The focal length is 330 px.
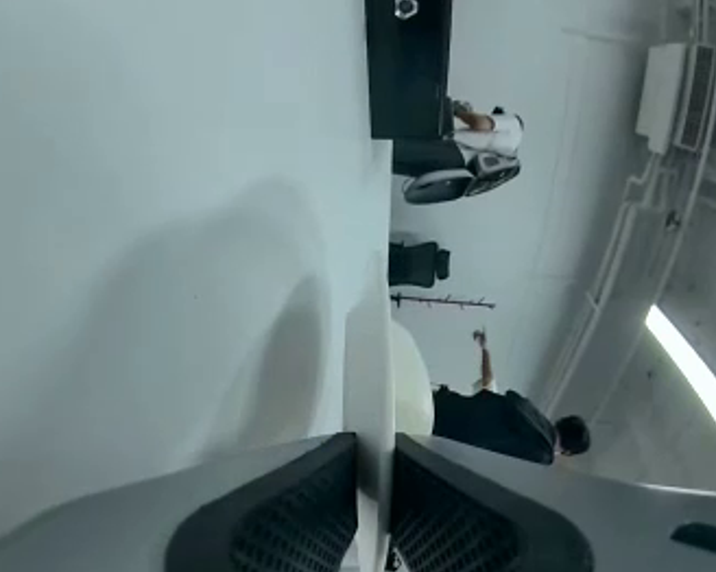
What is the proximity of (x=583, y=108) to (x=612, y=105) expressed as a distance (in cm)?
30.7

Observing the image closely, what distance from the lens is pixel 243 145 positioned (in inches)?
4.04

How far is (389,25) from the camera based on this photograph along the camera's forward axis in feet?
0.708

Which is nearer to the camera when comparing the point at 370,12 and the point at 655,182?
the point at 370,12

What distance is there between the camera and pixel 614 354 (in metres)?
3.298

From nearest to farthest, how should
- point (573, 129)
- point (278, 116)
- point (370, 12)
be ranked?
point (278, 116)
point (370, 12)
point (573, 129)

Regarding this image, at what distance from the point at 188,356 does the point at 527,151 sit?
3.558m

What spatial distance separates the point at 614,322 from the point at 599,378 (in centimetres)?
86.7

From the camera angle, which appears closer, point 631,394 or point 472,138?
point 472,138

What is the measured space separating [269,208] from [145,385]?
79 mm

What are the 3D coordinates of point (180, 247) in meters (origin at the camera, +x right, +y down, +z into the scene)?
(-0.049, -0.010, 0.084)

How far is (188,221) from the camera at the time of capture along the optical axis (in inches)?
3.36

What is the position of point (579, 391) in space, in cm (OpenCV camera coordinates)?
(285.2, 139.7, 367.9)

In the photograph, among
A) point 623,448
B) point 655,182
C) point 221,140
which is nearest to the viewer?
point 221,140

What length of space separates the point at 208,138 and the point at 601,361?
456.5 centimetres

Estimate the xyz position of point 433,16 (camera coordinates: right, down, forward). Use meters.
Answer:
(0.056, -0.207, 0.205)

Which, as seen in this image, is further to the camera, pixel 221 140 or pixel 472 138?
pixel 472 138

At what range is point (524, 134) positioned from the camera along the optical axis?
2.817 m

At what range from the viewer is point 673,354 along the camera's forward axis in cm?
182.1

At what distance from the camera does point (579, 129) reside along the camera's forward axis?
2.654 meters

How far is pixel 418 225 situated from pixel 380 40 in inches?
133.95

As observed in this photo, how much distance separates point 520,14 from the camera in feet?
7.435

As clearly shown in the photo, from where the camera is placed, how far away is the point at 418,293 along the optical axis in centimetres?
394.3
